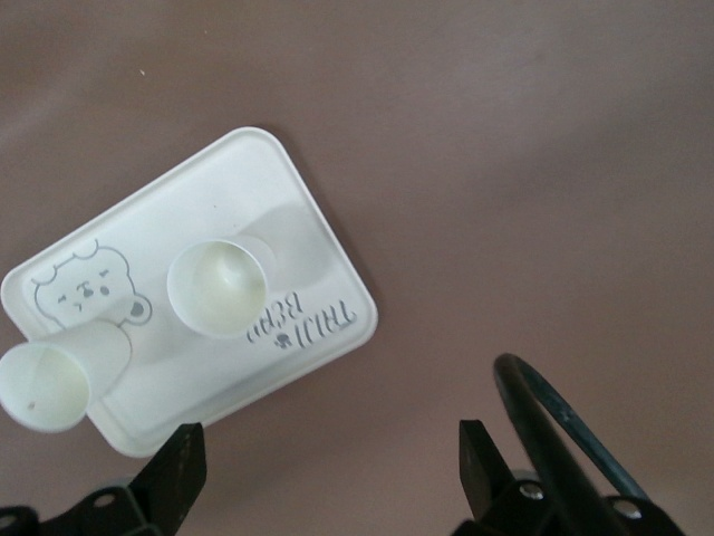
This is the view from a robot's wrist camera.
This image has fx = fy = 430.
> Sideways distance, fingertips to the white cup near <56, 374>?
It's 22.5 centimetres left.
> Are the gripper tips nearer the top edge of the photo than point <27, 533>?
Yes.
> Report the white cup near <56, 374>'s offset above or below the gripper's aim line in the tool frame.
It's 4.2 centimetres down.
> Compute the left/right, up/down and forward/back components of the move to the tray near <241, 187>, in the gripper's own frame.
The gripper should go 9.2 centimetres left, 10.7 centimetres up and 23.5 centimetres forward.
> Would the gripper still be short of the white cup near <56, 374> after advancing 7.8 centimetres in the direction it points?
yes
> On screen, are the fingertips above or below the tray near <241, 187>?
The fingertips appear below the tray near <241, 187> in the picture.
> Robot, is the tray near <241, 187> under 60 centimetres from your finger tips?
yes
